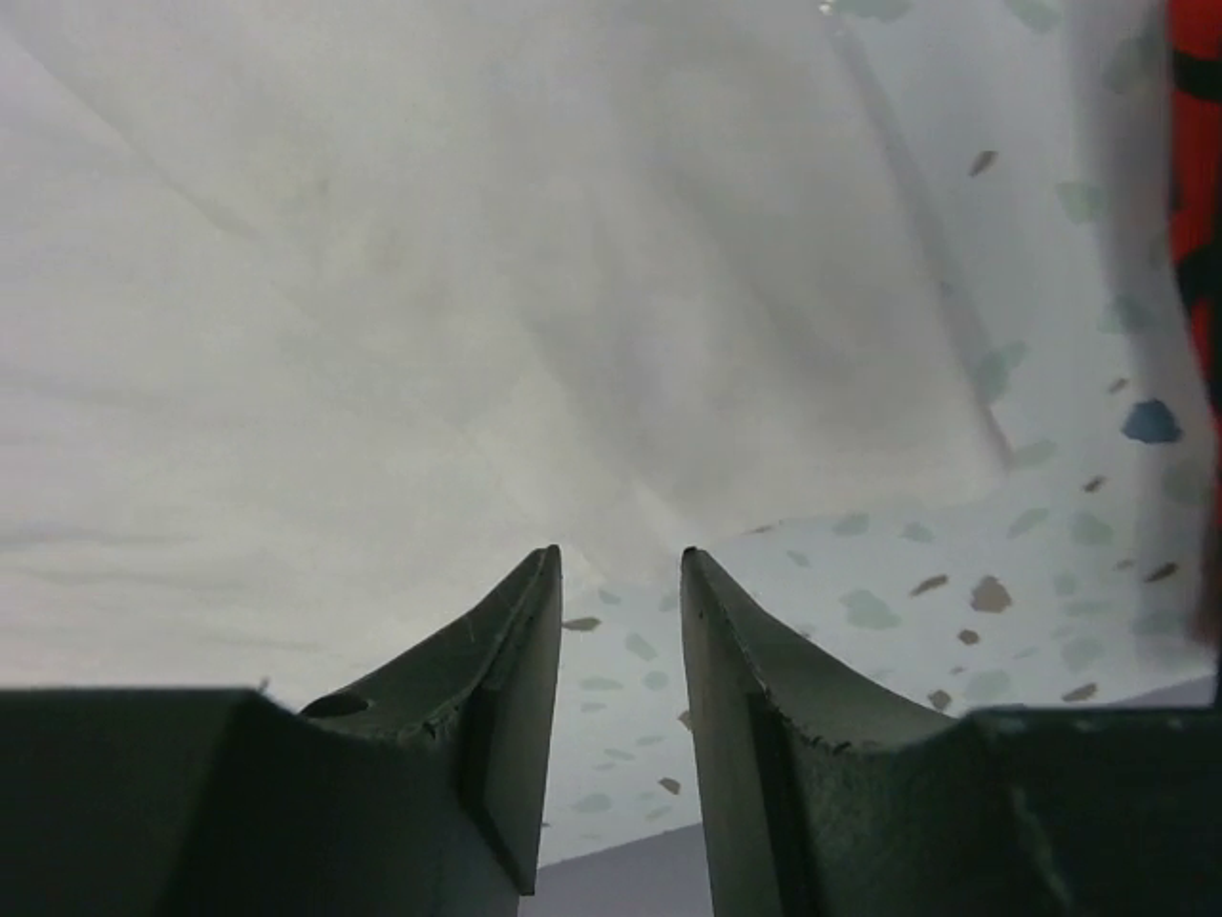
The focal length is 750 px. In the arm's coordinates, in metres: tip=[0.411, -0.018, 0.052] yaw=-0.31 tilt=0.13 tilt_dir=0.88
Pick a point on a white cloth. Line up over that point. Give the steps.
White cloth: pixel (396, 295)
Spot straight below the gripper: (612, 420)
Offset right in the image: about -0.045 m
Offset up in the image: about 0.035 m
Image right, in the arm's axes = (cos(yaw), sin(yaw)) = (cos(-0.31), sin(-0.31)) = (0.952, -0.305)
Image up, in the arm's axes = (-sin(yaw), cos(yaw)) = (0.305, 0.952)
Move = offset right * image right + offset up * image up = -0.045 * (0.952, -0.305) + 0.035 * (0.305, 0.952) = (-0.032, 0.047) m
New position = tip + move = (0.411, -0.018) + (-0.032, 0.047) = (0.379, 0.029) m
Distance to move = sqrt((-0.032)^2 + 0.047^2) = 0.057 m
Lined up to begin with (within 0.02 m)? 0.057 >= 0.02, so no
